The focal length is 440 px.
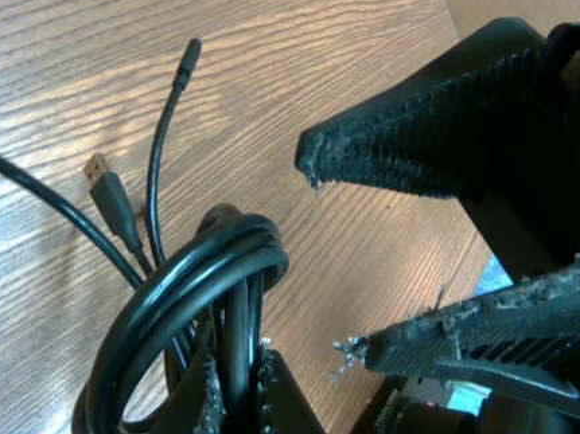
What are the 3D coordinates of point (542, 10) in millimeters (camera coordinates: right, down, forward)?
(363, -299, 662)

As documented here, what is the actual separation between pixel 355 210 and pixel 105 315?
278 mm

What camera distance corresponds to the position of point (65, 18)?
27.2 cm

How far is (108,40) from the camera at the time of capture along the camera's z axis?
0.291 metres

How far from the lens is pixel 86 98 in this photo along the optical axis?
0.274m

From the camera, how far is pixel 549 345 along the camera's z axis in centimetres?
11.8

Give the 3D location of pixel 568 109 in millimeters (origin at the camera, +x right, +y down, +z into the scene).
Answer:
(82, -32, 138)

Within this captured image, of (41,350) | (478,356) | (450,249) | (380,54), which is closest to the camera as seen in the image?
(478,356)

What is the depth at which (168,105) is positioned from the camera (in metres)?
0.312

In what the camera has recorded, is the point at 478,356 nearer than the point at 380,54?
Yes

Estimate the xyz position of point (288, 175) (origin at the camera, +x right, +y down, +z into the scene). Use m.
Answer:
(-0.002, -0.038, 0.399)

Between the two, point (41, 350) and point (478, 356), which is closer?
point (478, 356)

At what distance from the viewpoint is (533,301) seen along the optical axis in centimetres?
9.4

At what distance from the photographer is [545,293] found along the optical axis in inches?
3.71

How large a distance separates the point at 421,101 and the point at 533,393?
0.086 m

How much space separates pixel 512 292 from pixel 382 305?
38.4cm

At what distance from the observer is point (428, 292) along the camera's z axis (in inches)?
21.19

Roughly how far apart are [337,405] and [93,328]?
0.774 feet

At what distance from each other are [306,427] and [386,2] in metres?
0.615

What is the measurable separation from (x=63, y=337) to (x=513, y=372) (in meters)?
0.229

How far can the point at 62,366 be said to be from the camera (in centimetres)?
24.0

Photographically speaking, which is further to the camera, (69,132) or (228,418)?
(69,132)

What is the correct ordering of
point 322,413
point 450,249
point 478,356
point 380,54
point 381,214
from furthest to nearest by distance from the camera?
point 450,249 → point 380,54 → point 381,214 → point 322,413 → point 478,356
